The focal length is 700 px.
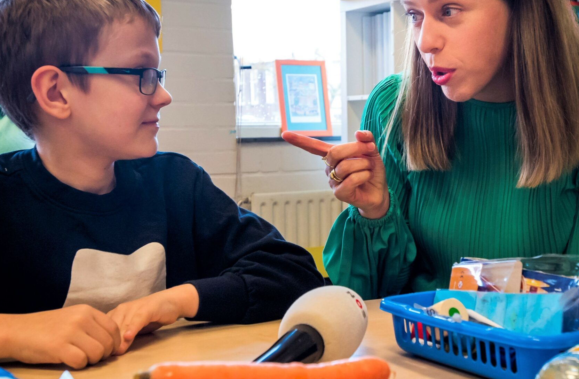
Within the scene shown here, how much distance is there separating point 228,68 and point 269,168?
0.46 metres

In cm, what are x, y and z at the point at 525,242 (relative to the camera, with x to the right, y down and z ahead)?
(44, 10, 131)

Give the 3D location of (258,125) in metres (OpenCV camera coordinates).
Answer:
(-0.13, -0.27, 3.01)

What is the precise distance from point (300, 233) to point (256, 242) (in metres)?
1.85

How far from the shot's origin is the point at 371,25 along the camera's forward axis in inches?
128

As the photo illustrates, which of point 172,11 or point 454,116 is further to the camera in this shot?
point 172,11

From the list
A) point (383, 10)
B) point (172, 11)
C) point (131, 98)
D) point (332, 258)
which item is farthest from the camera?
point (383, 10)

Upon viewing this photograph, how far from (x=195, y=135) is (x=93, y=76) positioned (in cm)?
161

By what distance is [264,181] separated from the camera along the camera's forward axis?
9.81ft

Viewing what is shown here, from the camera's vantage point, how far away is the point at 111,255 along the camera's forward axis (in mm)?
1126

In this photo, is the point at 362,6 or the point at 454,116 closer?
the point at 454,116

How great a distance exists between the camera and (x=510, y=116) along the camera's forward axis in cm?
134

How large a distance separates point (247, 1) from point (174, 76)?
2.15 ft

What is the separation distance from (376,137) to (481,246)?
1.15 feet

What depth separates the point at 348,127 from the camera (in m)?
3.21

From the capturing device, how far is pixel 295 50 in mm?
3262

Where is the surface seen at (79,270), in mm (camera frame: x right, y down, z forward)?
(-327, 126, 1093)

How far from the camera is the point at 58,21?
115 centimetres

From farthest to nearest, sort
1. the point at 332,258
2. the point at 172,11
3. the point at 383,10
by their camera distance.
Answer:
the point at 383,10, the point at 172,11, the point at 332,258

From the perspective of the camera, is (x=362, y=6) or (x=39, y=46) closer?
(x=39, y=46)

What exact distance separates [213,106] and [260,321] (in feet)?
5.98

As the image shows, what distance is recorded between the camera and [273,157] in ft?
9.87

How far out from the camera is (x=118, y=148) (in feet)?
3.73
